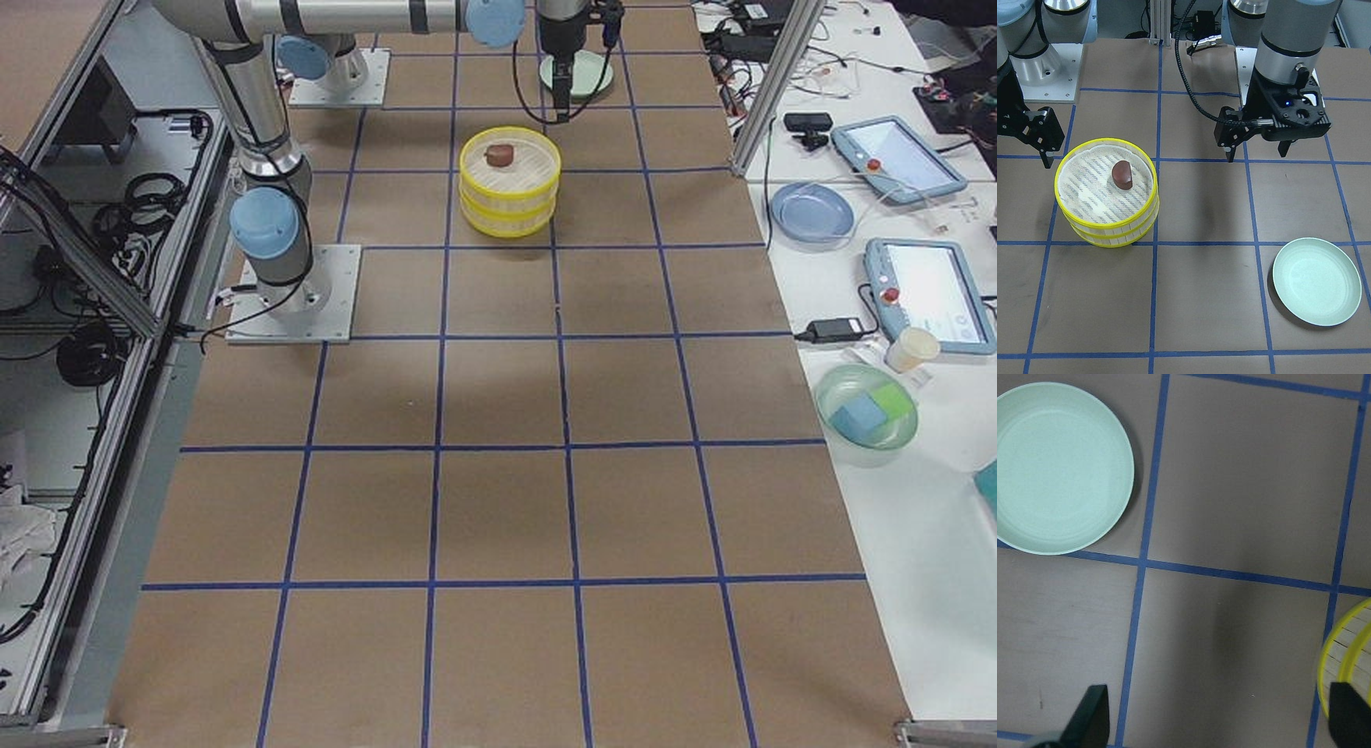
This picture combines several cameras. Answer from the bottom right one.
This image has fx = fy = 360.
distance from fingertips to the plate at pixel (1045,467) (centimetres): 38
